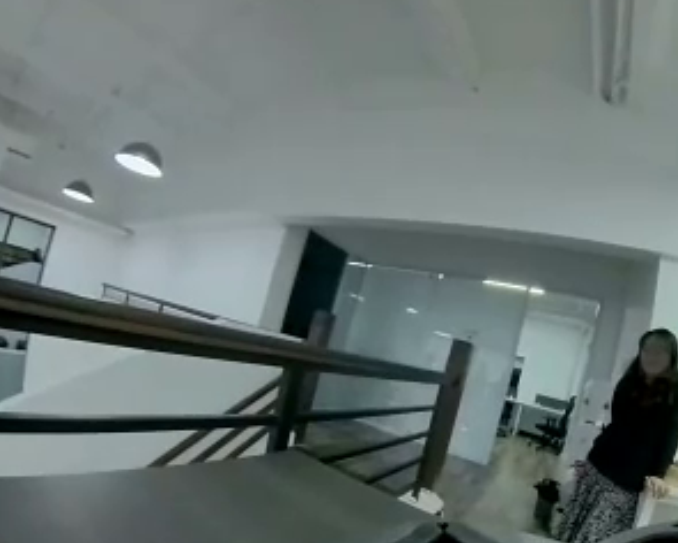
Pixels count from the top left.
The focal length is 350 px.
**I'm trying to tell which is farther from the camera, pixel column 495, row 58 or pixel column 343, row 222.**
pixel column 343, row 222

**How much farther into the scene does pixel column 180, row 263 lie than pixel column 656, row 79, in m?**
3.61

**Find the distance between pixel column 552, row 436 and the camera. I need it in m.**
4.18

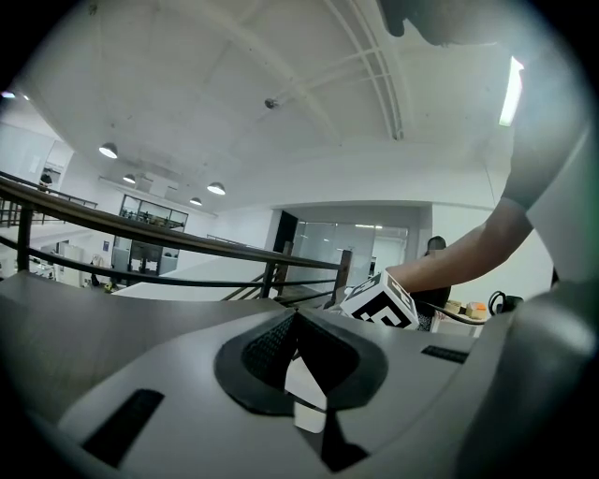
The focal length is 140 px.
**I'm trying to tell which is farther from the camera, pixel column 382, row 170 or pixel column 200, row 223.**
pixel column 200, row 223

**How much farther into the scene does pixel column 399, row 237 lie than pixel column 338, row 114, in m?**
1.80

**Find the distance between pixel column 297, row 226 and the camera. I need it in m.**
5.15

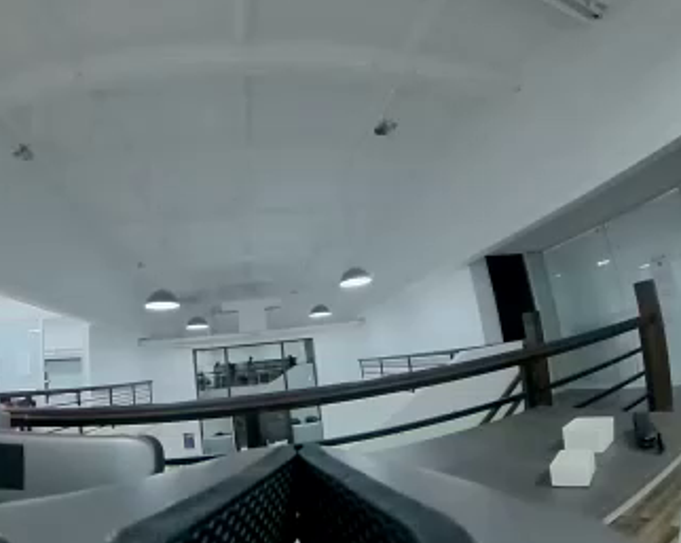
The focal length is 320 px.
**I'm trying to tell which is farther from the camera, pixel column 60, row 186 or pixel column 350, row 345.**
pixel column 350, row 345

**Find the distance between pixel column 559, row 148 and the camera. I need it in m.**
2.81

